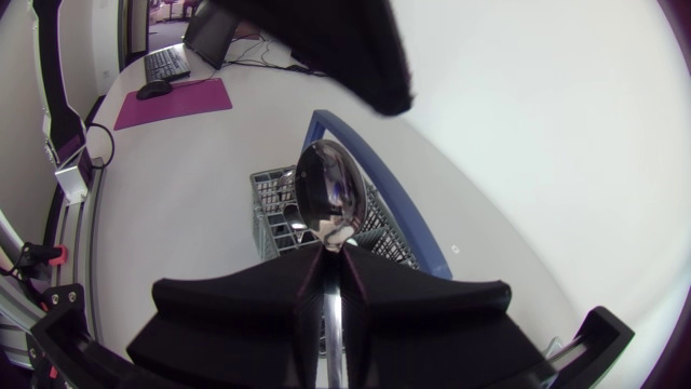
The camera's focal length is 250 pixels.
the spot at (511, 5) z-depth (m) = 0.40
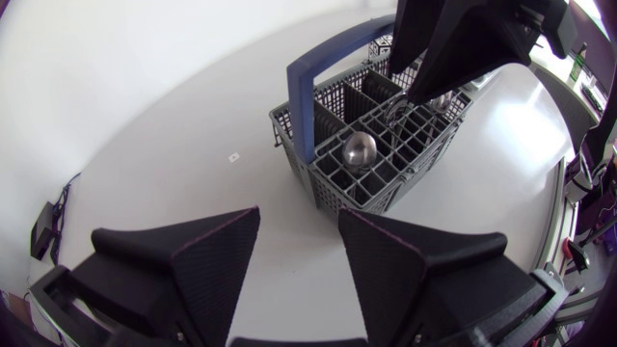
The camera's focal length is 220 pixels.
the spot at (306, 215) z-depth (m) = 0.29
